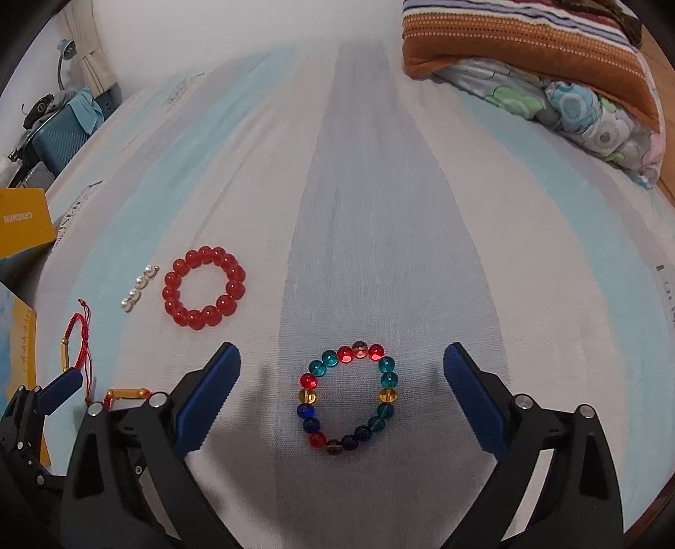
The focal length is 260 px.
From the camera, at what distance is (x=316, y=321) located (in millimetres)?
164

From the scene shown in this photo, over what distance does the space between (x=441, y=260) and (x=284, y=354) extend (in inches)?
5.13

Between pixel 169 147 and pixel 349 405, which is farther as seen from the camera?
pixel 169 147

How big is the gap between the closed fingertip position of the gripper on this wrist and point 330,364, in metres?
0.02

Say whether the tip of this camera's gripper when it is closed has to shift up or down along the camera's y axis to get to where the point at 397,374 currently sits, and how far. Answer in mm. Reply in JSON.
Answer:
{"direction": "down", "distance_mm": 22}

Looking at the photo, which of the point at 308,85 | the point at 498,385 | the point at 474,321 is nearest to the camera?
the point at 498,385

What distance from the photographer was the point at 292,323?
0.537 feet

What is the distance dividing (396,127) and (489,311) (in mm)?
283

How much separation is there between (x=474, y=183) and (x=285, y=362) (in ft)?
0.82

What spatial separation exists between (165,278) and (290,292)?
11.1cm

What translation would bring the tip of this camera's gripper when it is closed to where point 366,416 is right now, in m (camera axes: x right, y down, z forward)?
(0.012, 0.043, 0.000)

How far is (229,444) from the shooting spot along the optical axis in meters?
0.12

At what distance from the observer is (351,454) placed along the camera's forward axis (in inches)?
4.64

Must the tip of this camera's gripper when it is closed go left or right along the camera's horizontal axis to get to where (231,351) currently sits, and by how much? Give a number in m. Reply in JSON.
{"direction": "left", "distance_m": 0.048}

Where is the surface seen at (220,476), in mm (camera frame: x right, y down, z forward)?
(-73, 120, 106)

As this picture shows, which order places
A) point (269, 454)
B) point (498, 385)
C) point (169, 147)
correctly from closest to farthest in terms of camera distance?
point (498, 385) < point (269, 454) < point (169, 147)

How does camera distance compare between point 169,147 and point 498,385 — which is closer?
point 498,385

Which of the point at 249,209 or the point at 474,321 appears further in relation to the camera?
the point at 249,209

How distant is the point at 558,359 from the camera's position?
0.438 feet

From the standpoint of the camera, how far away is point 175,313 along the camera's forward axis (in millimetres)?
161

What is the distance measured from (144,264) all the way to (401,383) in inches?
9.55

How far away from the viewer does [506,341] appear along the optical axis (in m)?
0.15

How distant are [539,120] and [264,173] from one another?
2.008 ft

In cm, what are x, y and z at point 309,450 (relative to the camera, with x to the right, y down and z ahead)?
(-1.8, 9.8, 11.9)

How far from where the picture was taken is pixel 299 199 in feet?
0.76

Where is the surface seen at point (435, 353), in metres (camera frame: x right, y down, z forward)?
(0.057, 0.049, 0.148)

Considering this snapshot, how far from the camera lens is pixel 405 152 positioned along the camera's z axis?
0.910 ft
